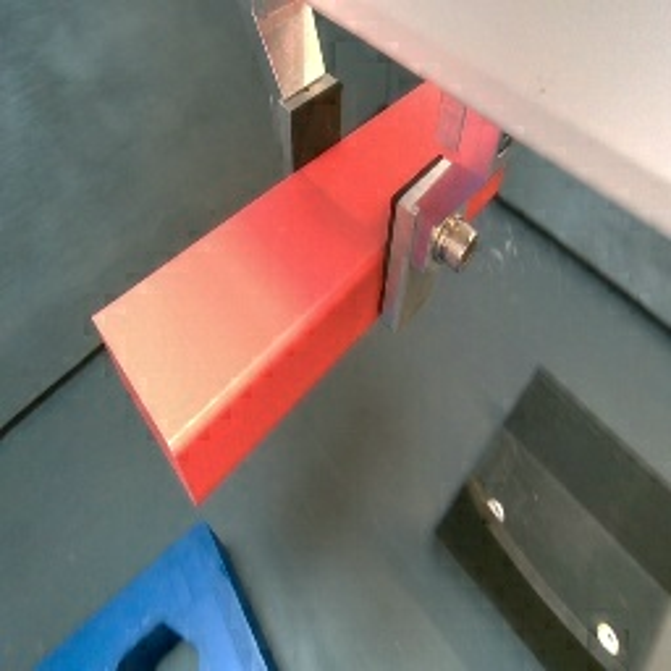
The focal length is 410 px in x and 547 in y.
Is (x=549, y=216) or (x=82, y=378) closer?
(x=82, y=378)

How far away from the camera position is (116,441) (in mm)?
296

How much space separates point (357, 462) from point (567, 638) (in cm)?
13.8

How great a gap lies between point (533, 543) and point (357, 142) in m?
0.218

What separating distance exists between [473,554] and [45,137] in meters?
0.357

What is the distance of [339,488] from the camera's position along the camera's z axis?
280 mm

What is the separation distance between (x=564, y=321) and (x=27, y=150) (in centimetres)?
41.9

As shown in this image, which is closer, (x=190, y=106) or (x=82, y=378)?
(x=82, y=378)

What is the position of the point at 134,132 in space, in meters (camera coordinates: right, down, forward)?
(-0.152, -0.122, 0.321)

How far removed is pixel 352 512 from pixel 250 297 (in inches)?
7.49

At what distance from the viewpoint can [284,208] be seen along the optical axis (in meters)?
0.131

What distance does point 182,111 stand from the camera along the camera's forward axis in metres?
0.337

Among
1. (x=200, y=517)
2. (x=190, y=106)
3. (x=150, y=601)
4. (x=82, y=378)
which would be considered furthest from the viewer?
(x=190, y=106)

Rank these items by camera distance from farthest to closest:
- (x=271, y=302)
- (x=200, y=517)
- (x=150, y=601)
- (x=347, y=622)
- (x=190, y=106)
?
1. (x=190, y=106)
2. (x=200, y=517)
3. (x=347, y=622)
4. (x=150, y=601)
5. (x=271, y=302)

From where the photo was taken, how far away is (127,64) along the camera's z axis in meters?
0.314

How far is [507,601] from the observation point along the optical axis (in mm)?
232

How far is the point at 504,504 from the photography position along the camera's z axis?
10.47 inches

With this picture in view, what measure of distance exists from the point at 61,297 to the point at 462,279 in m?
0.321

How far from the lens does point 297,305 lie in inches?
4.45

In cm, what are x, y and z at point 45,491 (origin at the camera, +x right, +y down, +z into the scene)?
(-19.5, 7.9, 28.1)

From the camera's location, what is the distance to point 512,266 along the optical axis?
1.176 feet

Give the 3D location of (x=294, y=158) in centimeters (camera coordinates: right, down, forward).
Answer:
(-1.1, -4.6, 14.0)

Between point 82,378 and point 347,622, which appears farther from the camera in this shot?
point 82,378
